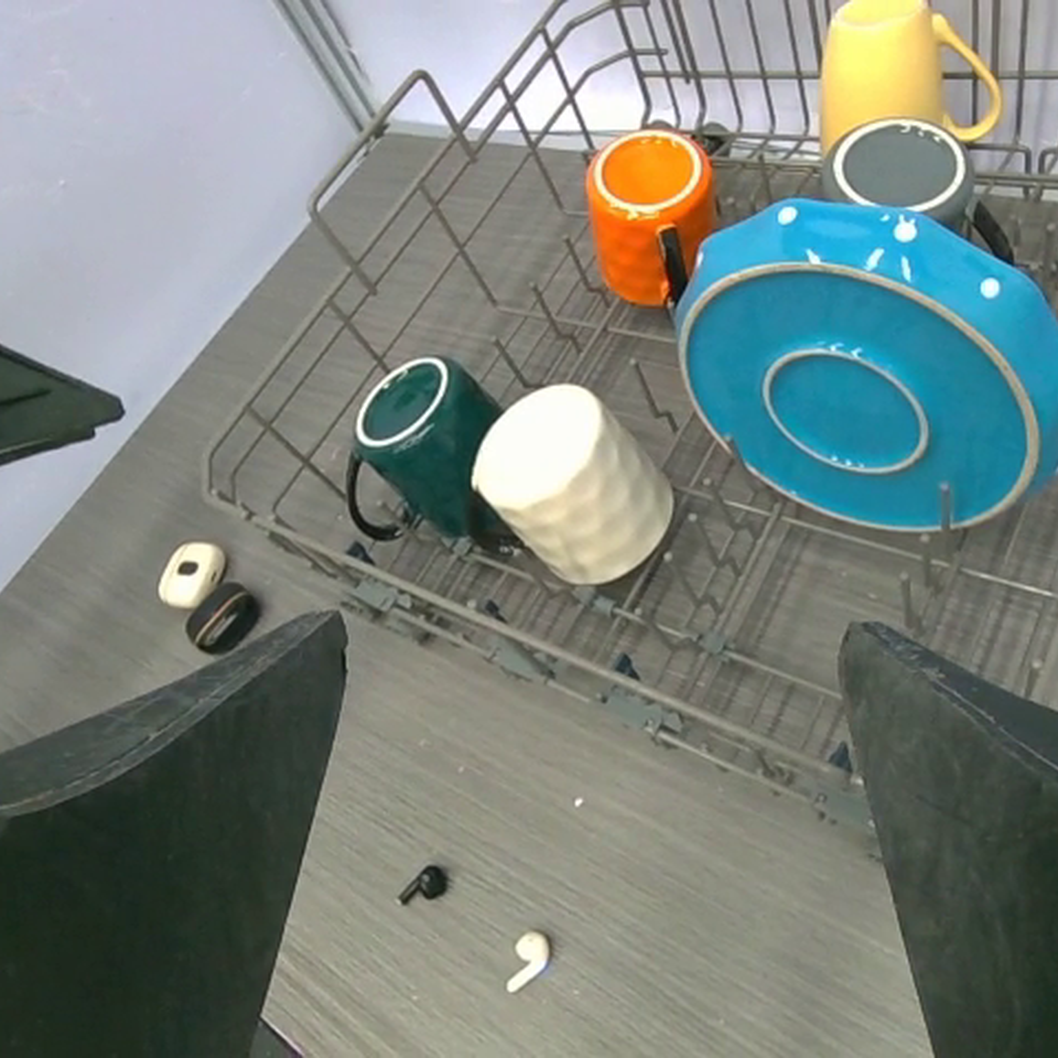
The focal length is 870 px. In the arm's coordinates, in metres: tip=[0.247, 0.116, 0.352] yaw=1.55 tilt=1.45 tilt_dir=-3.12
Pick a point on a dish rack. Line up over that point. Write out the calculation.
Dish rack: at (713, 655)
Spot straight below the gripper: (816, 922)
Offset right in the picture ≈ -0.034 m
Offset up in the picture ≈ 0.124 m
Picture right, in the arm's axes = (cos(yaw), sin(yaw)) = (cos(1.55), sin(1.55)) = (0.021, 1.000)
Picture up, in the arm's axes = (-sin(yaw), cos(yaw)) = (-1.000, 0.021)
Move = offset right × picture right + offset up × picture up = -0.034 × (0.021, 1.000) + 0.124 × (-1.000, 0.021) = (-0.125, -0.031) m
Target = tip + move = (0.247, 0.116) + (-0.125, -0.031) = (0.122, 0.085) m
Distance to move = √((-0.125)² + (-0.031)²) = 0.129 m
Lined up to begin with (within 0.02 m)? 0.129 ≥ 0.02, so no
